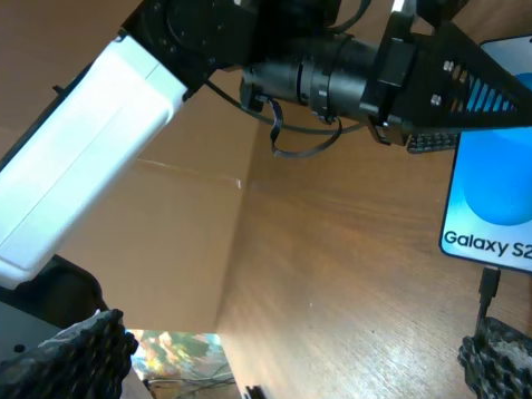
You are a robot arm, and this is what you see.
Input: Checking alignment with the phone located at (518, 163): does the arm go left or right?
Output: The lateral correction needed for the phone located at (518, 163) is to the right.
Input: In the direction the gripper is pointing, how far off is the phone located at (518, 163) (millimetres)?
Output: The along-axis distance from the fingertips to the phone located at (518, 163) works out to 165 mm.
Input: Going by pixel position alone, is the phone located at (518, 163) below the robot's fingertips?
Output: No.
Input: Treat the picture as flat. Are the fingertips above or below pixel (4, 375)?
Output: In the picture, the fingertips are above pixel (4, 375).
